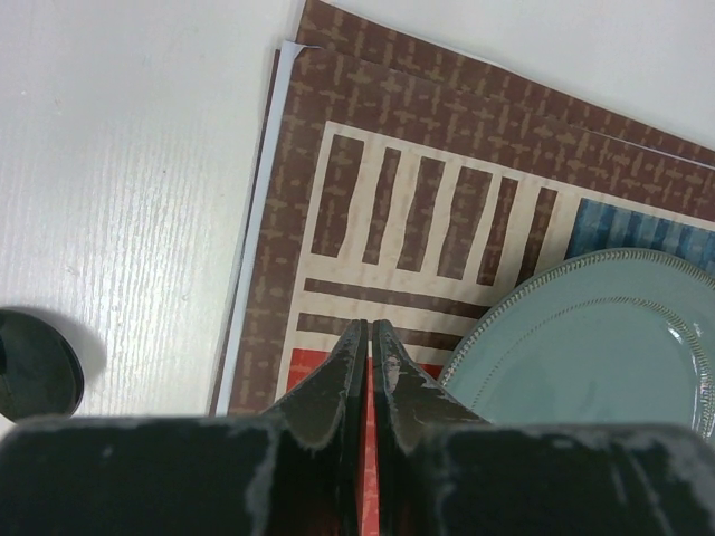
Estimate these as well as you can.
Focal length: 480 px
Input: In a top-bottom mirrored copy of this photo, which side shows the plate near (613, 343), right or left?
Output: Right.
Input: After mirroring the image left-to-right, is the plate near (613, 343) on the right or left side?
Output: Left.
